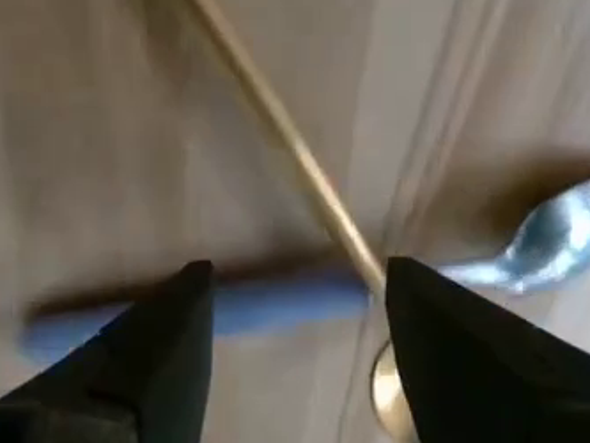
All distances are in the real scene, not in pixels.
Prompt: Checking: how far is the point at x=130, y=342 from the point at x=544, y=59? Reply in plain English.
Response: My estimate is 4.4in.

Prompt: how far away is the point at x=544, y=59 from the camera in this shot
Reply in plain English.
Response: About 5.2in.

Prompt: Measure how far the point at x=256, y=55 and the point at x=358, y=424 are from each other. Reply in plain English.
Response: approx 5.7in

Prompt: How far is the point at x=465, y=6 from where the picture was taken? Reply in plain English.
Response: I'd say 4.7in.

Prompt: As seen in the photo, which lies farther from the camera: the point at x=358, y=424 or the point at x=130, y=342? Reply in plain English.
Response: the point at x=358, y=424

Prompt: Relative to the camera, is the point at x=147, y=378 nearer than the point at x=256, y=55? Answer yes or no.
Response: yes

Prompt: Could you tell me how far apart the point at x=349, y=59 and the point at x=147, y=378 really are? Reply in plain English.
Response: Around 3.2in.

